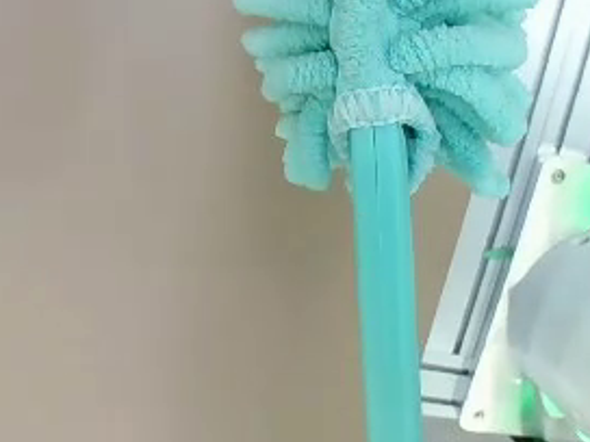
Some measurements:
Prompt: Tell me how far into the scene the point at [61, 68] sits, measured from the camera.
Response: Approx. 39.0 centimeters

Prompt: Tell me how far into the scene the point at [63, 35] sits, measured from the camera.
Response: Approx. 38.5 centimeters

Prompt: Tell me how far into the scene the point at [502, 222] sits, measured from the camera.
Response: Approx. 58.5 centimeters

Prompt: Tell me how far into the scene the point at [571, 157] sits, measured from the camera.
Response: Approx. 56.7 centimeters

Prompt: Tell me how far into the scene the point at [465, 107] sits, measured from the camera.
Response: Approx. 13.4 centimeters

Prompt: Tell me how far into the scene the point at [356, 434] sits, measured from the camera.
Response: Approx. 47.2 centimeters

